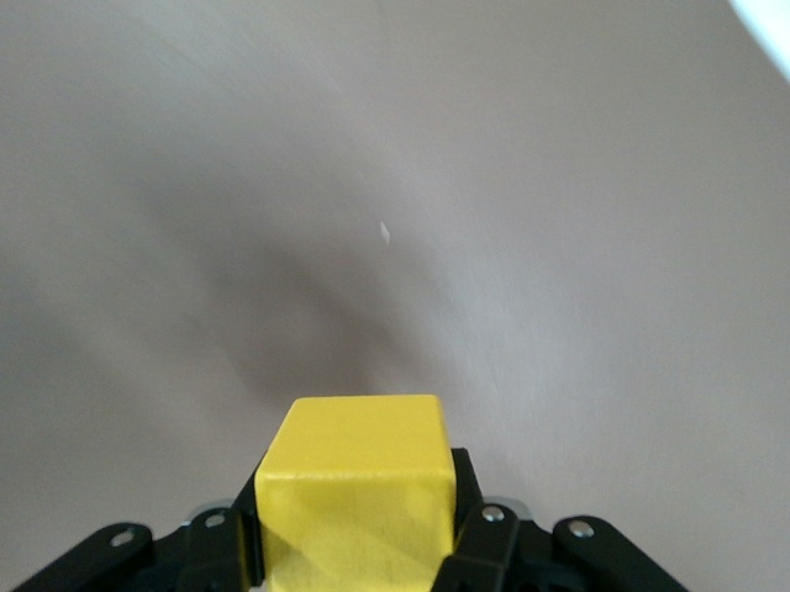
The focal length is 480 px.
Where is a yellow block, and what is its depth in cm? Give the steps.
Pixel: (354, 477)
Edges: (256, 493), (454, 493)
Size in the image = 454 − 256 = 198 px
Real size ≈ 5.0 cm
Distance = focal length × real size / size in the image = 480 × 5.0 / 198 = 12.1 cm
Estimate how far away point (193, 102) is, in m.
0.239
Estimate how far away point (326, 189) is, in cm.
24.3
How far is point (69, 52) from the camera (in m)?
0.236
